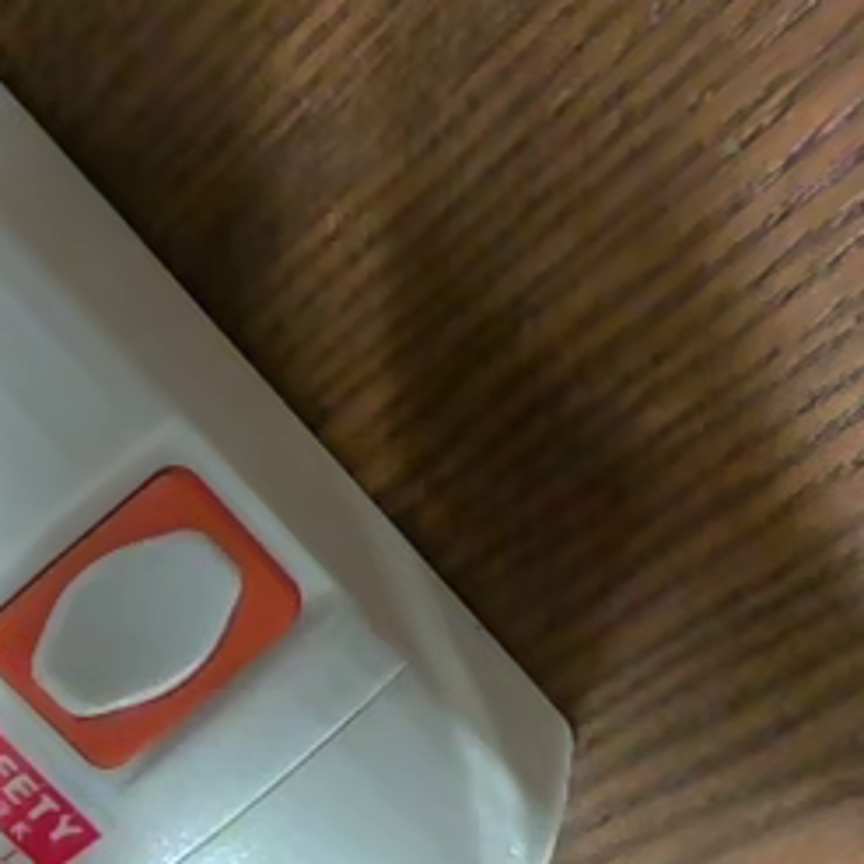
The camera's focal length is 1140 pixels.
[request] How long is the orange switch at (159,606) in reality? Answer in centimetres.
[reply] 2.3 centimeters
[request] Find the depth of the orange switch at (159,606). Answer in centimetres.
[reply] 9.2 centimeters
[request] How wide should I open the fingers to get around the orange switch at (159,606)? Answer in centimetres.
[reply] 1.6 centimeters
